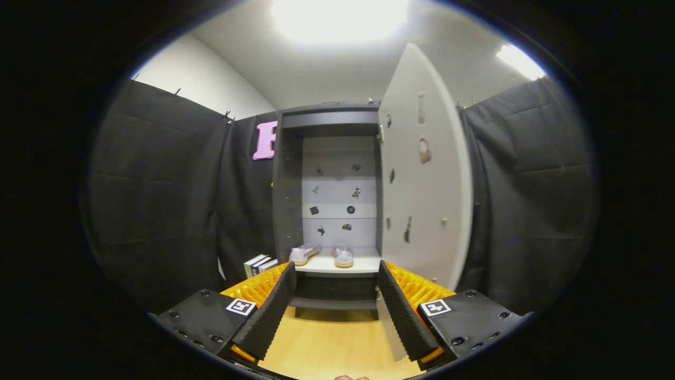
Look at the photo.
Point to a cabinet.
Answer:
287,201
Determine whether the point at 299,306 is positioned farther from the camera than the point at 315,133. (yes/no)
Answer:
no
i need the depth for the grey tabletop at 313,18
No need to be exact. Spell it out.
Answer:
no grey tabletop visible
